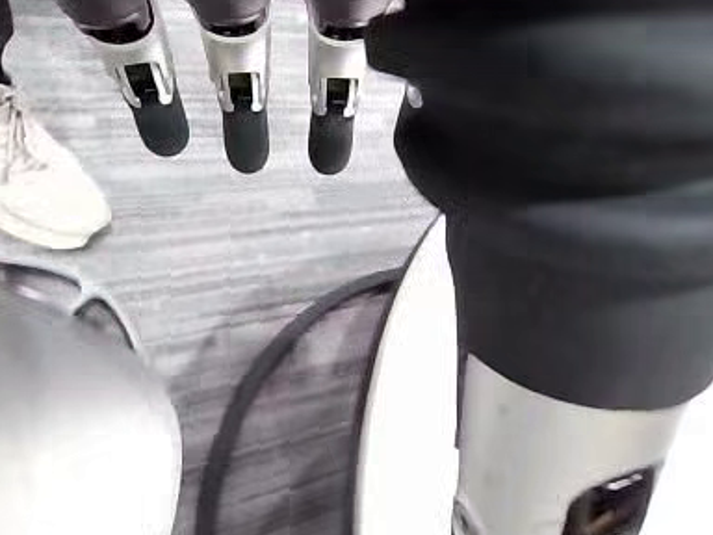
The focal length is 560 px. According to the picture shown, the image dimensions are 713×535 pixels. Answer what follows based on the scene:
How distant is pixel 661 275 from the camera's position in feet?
0.208

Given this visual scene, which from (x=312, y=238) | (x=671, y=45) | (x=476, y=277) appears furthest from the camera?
(x=312, y=238)

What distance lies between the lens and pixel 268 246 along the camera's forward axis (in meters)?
0.703

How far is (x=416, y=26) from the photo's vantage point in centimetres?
6.4

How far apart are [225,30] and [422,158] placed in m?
0.106

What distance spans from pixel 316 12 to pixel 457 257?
0.309ft

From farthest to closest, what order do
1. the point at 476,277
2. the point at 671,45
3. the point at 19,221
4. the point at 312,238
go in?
the point at 312,238 → the point at 19,221 → the point at 476,277 → the point at 671,45

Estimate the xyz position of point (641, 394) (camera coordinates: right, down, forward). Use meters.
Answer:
(0.036, 0.016, 0.074)

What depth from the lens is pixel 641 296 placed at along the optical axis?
0.067 meters

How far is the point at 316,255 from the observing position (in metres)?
0.727

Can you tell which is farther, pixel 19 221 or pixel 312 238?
pixel 312 238

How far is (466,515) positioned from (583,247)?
0.189 ft

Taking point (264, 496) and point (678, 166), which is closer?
point (678, 166)

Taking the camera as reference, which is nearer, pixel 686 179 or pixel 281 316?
pixel 686 179

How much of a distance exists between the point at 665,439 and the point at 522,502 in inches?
0.89

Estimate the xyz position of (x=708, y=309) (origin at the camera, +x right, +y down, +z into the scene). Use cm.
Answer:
(4.0, 0.5, 6.8)

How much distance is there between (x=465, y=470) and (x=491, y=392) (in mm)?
20

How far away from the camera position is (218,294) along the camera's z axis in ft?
2.142

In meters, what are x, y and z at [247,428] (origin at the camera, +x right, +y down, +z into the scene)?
(-0.120, 0.178, 0.601)

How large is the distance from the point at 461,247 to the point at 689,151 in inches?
1.07

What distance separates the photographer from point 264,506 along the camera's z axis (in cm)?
57.7

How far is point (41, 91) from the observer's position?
0.653m

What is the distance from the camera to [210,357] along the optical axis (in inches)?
24.35
